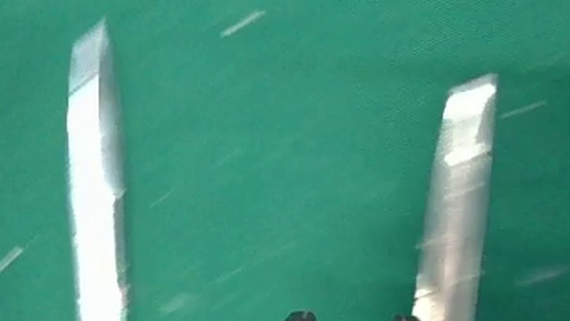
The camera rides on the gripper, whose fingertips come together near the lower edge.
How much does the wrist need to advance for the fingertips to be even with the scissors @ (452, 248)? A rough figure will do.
0.03 m forward.

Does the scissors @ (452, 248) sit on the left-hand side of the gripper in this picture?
No.

